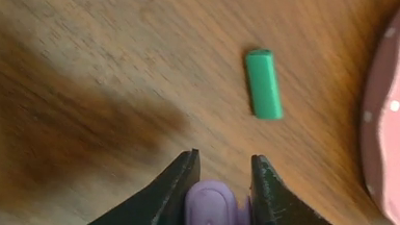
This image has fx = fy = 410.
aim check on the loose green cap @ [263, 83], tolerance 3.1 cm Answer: yes
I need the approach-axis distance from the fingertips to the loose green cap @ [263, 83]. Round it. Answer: 4 cm
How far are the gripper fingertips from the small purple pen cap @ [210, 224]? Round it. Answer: 4 cm
